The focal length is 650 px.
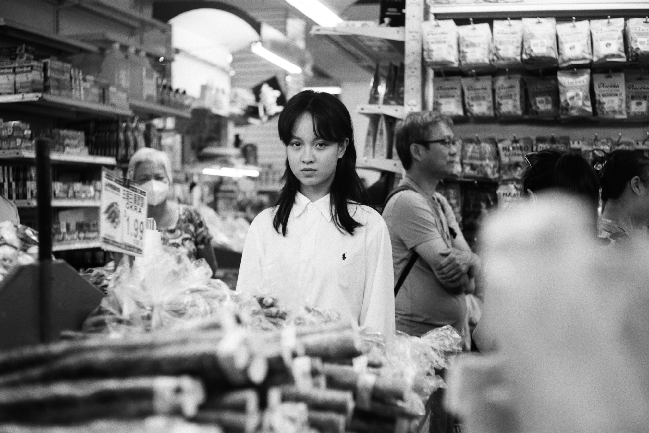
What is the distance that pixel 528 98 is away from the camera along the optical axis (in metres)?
3.96

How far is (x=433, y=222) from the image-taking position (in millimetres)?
2916

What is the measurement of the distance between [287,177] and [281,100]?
766 cm

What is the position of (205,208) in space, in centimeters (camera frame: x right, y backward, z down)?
(-135, -740, -9)

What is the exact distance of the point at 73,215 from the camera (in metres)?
4.69

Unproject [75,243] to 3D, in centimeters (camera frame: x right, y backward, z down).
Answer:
(-172, -451, 19)

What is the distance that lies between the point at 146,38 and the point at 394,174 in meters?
4.24

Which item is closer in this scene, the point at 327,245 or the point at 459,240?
the point at 327,245

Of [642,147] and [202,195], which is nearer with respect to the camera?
[642,147]

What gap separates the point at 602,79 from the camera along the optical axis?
12.3ft

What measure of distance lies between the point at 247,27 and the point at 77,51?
508 centimetres

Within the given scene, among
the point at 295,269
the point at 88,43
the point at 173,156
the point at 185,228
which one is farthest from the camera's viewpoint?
the point at 173,156

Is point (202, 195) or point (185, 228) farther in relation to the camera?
point (202, 195)

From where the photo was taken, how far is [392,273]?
219 cm

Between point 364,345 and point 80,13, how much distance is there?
5340 mm

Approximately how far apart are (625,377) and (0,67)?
4.13 m

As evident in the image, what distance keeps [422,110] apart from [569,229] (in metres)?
2.69

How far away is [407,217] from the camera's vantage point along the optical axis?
114 inches

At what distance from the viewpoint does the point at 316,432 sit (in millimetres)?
1007

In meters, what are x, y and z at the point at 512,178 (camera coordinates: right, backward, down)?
(1.13, -3.92, -0.23)

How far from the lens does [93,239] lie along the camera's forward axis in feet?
15.3

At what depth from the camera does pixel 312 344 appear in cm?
110

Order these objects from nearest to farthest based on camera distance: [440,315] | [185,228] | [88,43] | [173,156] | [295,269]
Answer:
1. [295,269]
2. [440,315]
3. [185,228]
4. [88,43]
5. [173,156]
